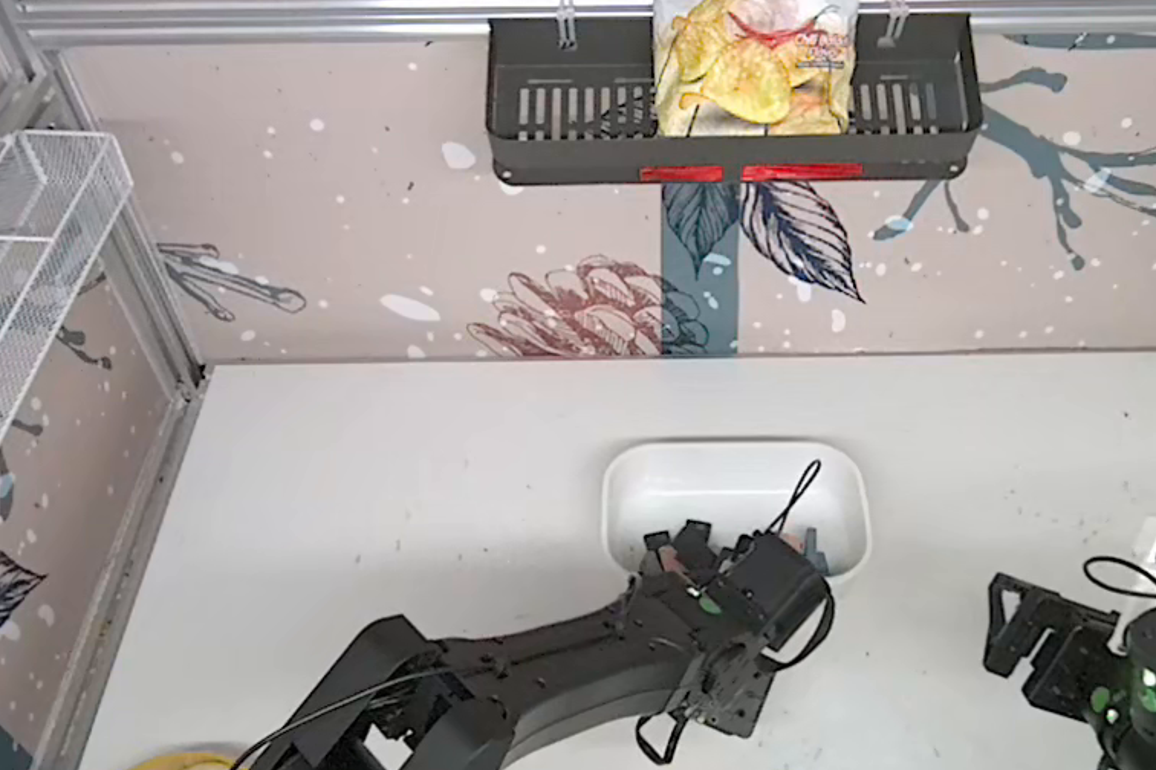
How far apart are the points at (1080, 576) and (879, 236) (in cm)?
64.2
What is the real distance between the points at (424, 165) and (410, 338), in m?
0.229
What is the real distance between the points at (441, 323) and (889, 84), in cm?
56.0
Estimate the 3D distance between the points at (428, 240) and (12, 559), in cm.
49.4
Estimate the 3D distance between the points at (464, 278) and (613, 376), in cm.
20.0
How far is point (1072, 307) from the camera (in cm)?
124.0
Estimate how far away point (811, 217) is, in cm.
117.1
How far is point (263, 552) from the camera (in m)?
1.074
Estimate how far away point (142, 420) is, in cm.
122.7
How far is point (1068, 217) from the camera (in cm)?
117.6
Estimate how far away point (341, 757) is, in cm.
53.1
